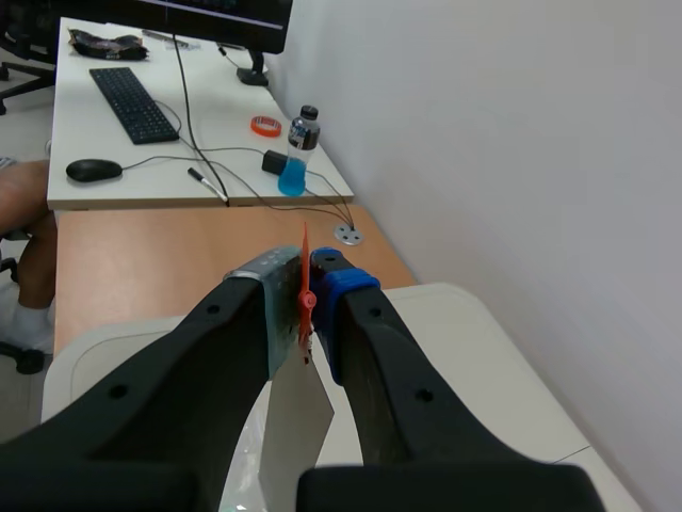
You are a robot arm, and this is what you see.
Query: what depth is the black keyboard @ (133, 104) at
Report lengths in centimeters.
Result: Estimated at 113.1 centimeters.
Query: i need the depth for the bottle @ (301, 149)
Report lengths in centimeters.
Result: It's 97.8 centimeters away.
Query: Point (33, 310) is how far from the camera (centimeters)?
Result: The camera is 123.5 centimeters from point (33, 310).
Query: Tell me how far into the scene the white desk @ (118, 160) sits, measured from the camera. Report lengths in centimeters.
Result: Maybe 96.0 centimeters.
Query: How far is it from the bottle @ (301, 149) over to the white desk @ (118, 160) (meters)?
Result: Close to 0.423 meters.
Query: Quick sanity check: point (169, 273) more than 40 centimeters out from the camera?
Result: yes
